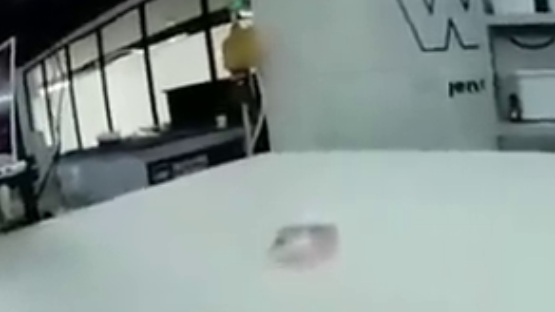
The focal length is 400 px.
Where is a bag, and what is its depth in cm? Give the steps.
Pixel: (305, 244)
Edge pixels: (270, 246), (337, 246)
Span in the image = 337 - 270 = 67 px
Physical span ~ 7.5 cm
Distance from the camera = focal length * physical span / span in the image = 400 * 7.5 / 67 = 44.8 cm
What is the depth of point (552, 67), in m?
1.819
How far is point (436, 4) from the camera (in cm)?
226.2
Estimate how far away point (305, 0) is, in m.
2.631
